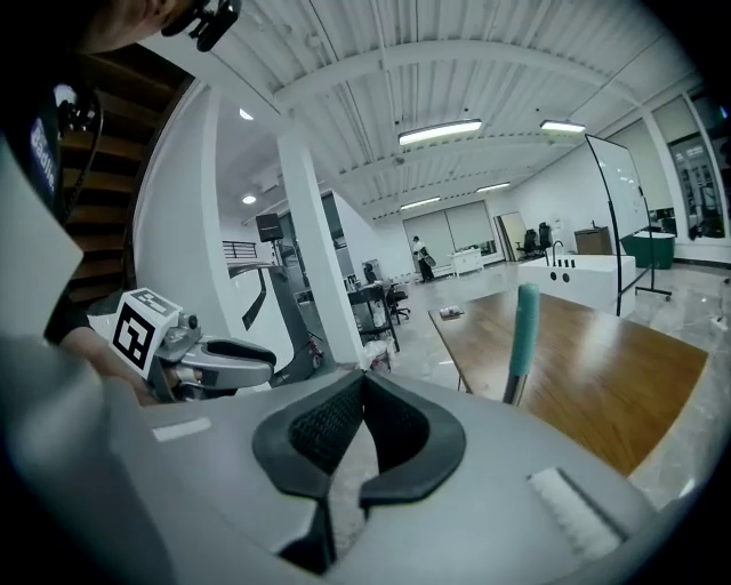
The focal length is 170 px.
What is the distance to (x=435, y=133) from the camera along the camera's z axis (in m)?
1.678

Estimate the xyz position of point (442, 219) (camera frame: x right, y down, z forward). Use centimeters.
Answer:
(217.0, -183.4, 451.6)

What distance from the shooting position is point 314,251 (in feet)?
4.668

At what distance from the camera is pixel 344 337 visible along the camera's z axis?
1.479 meters

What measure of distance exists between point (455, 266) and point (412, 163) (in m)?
3.148

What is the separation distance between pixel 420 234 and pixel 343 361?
4.316 metres

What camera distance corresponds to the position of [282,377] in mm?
1085

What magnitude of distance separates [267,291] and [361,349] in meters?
0.992

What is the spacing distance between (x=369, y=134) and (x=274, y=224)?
1777 mm

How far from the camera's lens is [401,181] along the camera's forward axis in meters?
3.626

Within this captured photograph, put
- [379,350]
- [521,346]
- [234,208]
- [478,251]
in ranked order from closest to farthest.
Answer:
[521,346] → [379,350] → [478,251] → [234,208]

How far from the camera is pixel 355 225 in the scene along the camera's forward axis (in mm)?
5467

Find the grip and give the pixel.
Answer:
(527, 326)

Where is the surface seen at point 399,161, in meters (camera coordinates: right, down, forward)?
(0.498, -1.854, 2.268)

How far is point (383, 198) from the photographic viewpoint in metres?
4.443

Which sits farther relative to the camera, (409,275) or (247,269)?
(409,275)

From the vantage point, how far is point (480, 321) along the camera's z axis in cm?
64.7

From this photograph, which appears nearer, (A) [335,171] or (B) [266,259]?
(A) [335,171]
